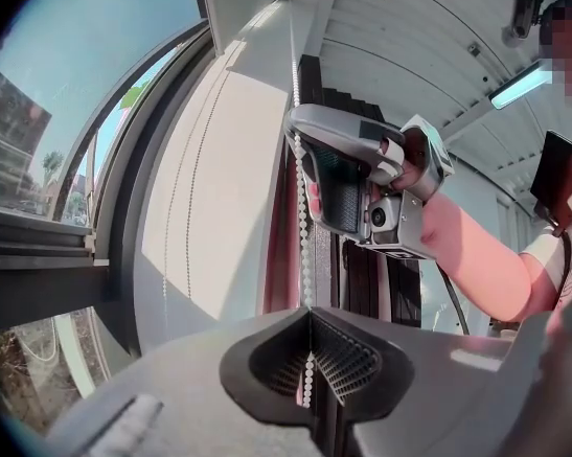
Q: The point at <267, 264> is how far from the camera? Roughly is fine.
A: ~253mm
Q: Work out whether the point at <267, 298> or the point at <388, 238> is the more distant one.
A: the point at <267, 298>
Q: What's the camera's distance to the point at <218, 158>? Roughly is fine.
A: ~269mm
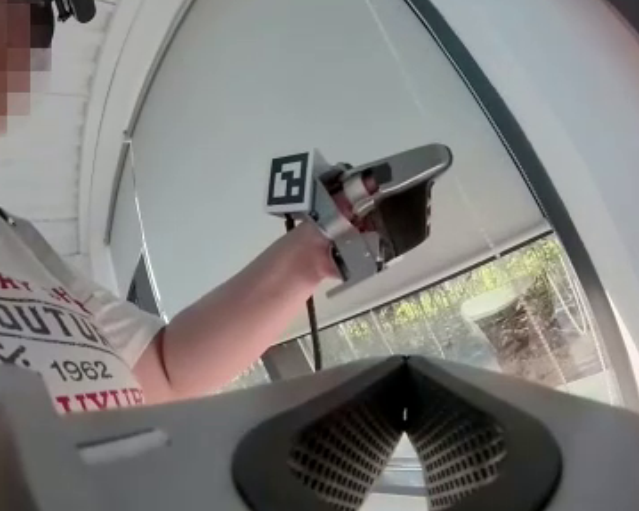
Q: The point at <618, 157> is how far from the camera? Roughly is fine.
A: ~97mm
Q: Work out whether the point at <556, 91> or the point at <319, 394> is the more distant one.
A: the point at <556, 91>
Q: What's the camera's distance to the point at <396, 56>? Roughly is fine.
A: ~431mm
